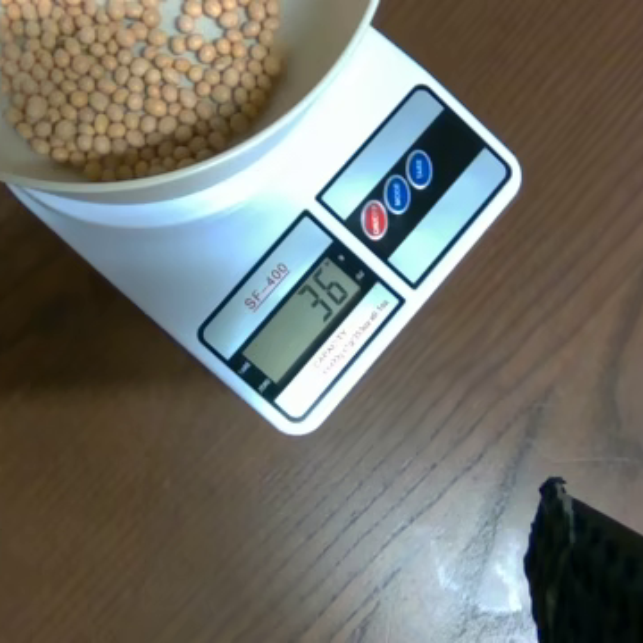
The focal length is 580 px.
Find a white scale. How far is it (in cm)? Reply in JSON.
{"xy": [284, 284], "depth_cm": 23.4}
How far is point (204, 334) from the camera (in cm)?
23.1
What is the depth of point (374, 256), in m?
0.238
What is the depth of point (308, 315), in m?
0.234
